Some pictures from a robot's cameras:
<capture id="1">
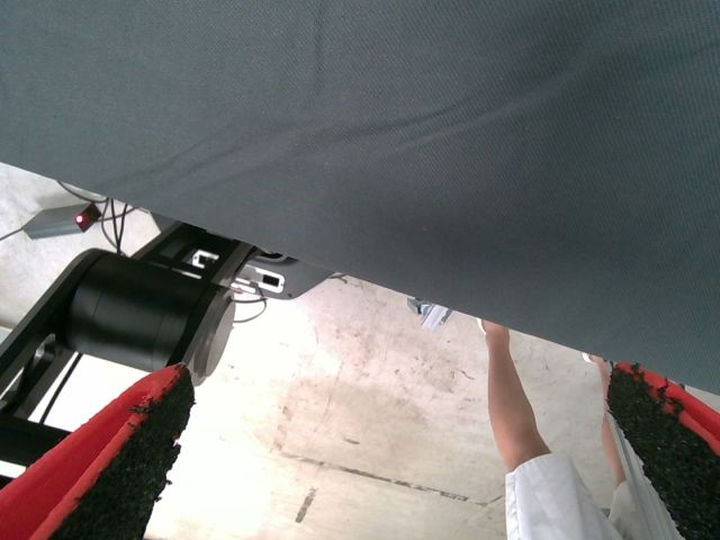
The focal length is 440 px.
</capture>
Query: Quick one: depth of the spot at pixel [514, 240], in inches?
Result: 7.3 inches
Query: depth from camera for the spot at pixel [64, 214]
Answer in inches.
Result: 49.0 inches
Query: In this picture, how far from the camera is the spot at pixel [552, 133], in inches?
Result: 6.0 inches
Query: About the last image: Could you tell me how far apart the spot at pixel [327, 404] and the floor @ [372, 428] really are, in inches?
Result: 9.4 inches
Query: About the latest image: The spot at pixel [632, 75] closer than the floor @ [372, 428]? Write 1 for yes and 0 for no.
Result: 1
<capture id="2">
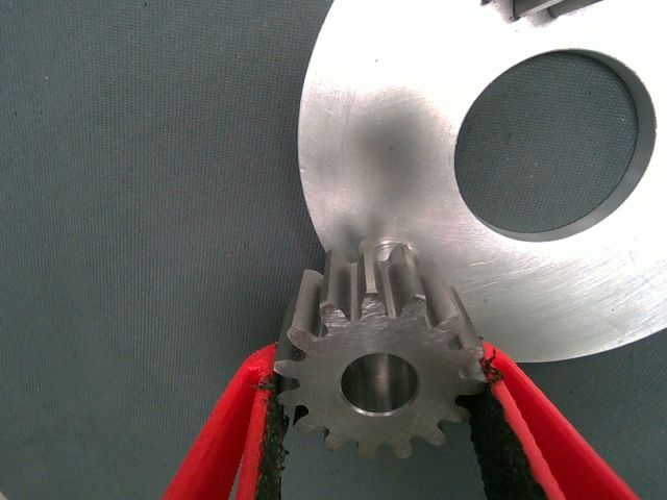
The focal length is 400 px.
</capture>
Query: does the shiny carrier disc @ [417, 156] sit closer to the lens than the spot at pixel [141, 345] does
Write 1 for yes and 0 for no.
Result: 1
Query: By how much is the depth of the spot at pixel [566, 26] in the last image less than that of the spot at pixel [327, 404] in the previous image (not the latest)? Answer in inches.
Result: 68.1 inches
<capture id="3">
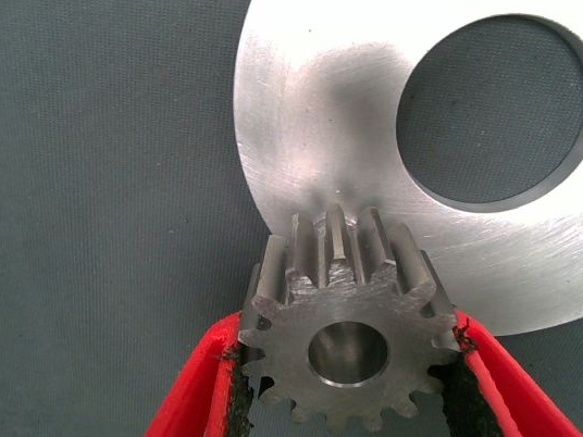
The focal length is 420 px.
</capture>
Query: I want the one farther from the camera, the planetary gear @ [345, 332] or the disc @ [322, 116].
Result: the disc
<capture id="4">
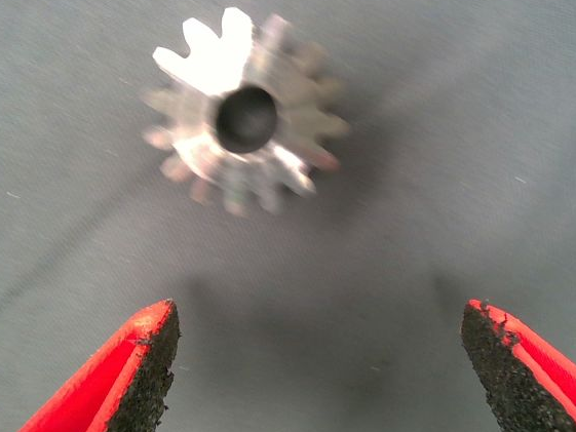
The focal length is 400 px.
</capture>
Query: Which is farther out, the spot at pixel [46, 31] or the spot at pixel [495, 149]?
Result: the spot at pixel [495, 149]
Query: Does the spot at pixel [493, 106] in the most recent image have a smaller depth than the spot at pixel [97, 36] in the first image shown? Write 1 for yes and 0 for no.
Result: 1
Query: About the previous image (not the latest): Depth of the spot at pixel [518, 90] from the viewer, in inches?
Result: 4.2 inches
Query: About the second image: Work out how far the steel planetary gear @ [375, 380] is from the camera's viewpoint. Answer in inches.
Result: 3.4 inches
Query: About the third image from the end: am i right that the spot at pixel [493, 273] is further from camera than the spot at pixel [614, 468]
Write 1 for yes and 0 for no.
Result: 0
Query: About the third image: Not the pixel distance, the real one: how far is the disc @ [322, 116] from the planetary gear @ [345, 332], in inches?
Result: 2.1 inches
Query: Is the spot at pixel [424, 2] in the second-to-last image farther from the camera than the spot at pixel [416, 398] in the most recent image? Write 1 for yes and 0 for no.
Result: 0
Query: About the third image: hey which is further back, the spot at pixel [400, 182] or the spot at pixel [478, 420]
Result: the spot at pixel [400, 182]
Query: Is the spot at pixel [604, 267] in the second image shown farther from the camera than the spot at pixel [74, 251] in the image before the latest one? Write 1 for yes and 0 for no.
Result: 0
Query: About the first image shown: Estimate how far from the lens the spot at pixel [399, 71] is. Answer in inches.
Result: 5.8 inches
